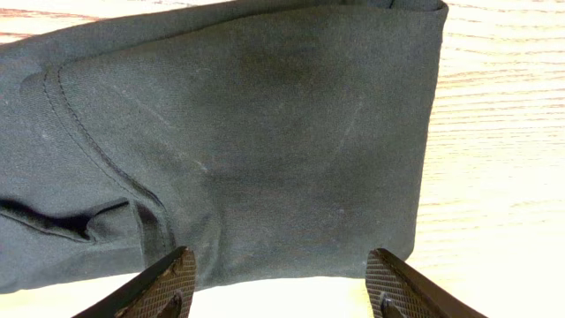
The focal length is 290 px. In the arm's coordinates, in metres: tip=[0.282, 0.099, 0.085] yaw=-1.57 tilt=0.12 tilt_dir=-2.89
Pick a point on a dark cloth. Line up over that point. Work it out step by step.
Dark cloth: pixel (214, 124)
Where the gripper would land: (276, 140)
Gap right in the picture ≈ -0.035 m
Gap up in the picture ≈ 0.011 m
Picture right, in the arm's axes = (cos(yaw), sin(yaw)) = (cos(-1.57), sin(-1.57)) = (0.001, -1.000)
Picture up, in the arm's axes = (-sin(yaw), cos(yaw)) = (1.000, 0.001)
Move = gap right · picture right + gap up · picture up = -0.035 · (0.001, -1.000) + 0.011 · (1.000, 0.001) = (0.011, 0.035) m
New position = tip + move = (0.282, 0.099) + (0.011, 0.035) = (0.293, 0.134) m
Distance to move = √(0.011² + 0.035²) = 0.037 m
Already lined up (within 0.02 m)? 0.037 ≥ 0.02, so no
